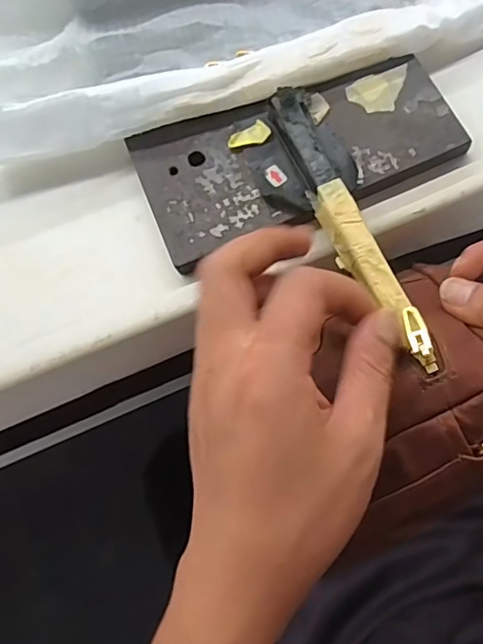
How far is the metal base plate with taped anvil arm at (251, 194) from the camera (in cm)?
27.9
